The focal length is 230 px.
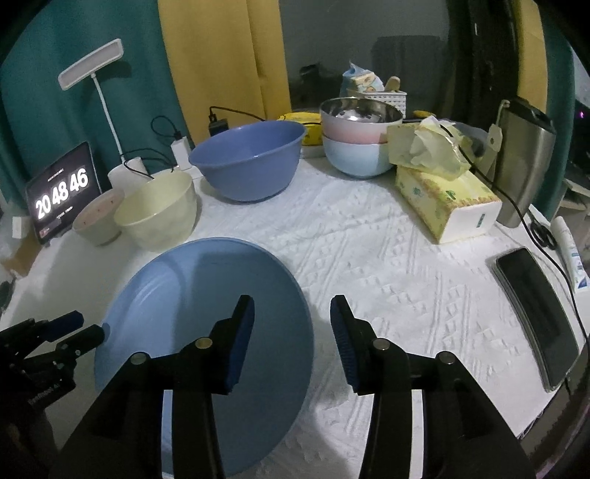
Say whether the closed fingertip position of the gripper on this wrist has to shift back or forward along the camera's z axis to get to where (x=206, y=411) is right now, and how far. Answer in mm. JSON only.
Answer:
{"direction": "back", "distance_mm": 84}

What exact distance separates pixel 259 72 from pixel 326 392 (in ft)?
1.61

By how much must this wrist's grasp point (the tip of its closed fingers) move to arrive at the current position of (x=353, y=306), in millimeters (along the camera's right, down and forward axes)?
(50, 18, 51)

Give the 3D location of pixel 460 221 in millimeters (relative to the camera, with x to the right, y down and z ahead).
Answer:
(169, -19, 184)

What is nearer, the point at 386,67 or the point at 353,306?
the point at 353,306

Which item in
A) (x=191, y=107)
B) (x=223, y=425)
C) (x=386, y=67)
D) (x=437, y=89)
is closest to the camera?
(x=223, y=425)

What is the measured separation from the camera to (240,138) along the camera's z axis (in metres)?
0.34

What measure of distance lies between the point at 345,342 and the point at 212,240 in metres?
0.13

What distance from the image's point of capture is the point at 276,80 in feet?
1.20

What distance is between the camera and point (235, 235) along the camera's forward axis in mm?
268

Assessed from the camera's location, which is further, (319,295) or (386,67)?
(386,67)

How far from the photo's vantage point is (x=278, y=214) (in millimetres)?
287

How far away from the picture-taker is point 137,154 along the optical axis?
407 millimetres

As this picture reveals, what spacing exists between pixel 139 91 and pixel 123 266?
0.37 meters

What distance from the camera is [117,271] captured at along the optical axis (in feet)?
0.81

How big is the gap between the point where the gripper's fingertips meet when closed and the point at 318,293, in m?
0.07

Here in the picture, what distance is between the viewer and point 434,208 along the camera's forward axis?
0.659ft

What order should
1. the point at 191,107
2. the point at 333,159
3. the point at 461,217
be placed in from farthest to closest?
the point at 191,107, the point at 333,159, the point at 461,217

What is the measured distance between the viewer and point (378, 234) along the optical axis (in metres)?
0.23

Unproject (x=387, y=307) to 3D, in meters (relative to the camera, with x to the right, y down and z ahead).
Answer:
(0.079, 0.056, 0.172)

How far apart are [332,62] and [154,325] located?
2.516 ft

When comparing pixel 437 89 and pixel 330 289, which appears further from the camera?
pixel 437 89

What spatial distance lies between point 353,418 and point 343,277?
123mm

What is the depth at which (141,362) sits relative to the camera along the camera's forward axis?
0.195ft

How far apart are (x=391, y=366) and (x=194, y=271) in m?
0.17

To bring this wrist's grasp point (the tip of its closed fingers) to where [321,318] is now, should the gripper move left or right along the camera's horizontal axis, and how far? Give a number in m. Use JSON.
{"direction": "right", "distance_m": 0.023}

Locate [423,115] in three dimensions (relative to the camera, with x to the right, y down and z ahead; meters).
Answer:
(0.293, -0.281, 0.390)
